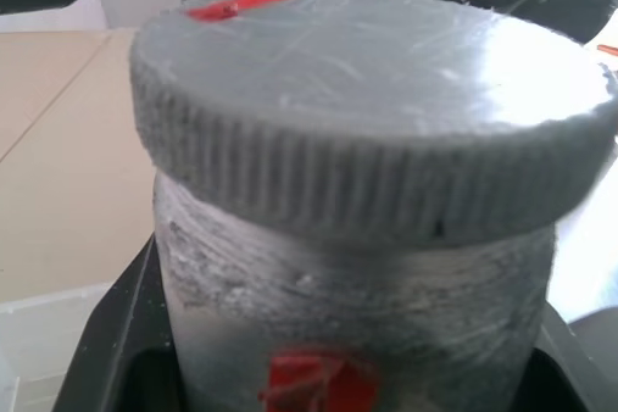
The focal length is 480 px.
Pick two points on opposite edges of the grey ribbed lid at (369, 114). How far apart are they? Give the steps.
True size ≈ 5.5 cm
Edge pixels: (135, 97), (615, 133)
Size in the image = sqrt((615 - 135)^2 + (133 - 97)^2) = 481 px
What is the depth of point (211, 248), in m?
0.059
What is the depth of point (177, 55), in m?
0.060
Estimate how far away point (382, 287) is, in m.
0.056
